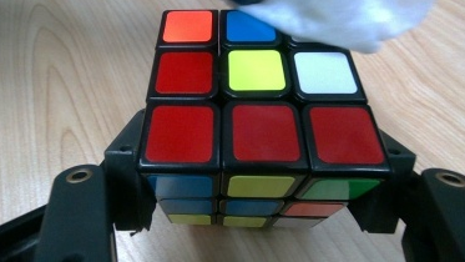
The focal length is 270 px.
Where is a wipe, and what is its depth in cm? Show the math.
Location: (349, 5)
Opposite edges: (238, 7), (429, 7)
Apparent size = 429 - 238 = 191 px
True size: about 4.6 cm
Depth = focal length * true size / apparent size = 270 * 4.6 / 191 = 6.5 cm
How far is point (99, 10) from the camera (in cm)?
19.3
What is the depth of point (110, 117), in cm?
14.3
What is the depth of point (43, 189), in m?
0.12
